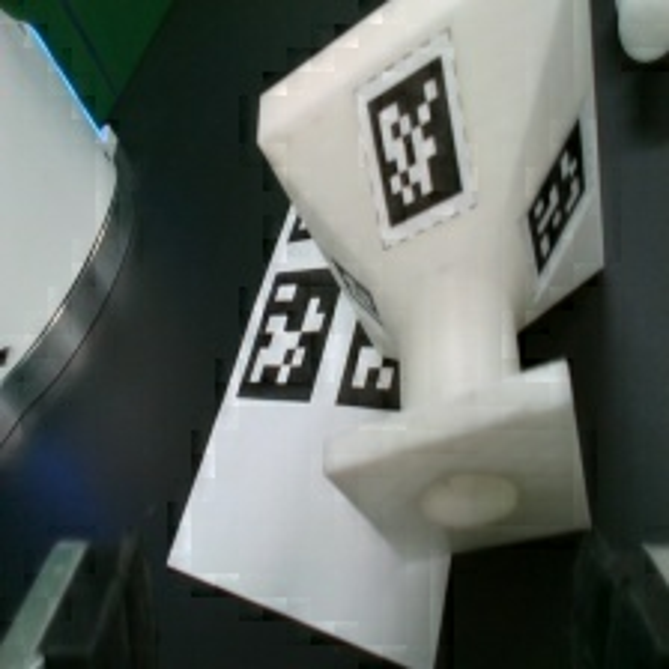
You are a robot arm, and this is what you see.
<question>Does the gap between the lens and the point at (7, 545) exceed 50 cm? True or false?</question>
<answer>false</answer>
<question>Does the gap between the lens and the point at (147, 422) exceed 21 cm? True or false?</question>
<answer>true</answer>
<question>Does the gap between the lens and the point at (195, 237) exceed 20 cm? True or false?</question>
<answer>true</answer>
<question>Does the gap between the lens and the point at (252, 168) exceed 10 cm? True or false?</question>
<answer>true</answer>
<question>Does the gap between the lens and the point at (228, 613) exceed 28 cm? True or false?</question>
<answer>false</answer>
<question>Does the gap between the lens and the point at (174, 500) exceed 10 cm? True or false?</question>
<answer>true</answer>
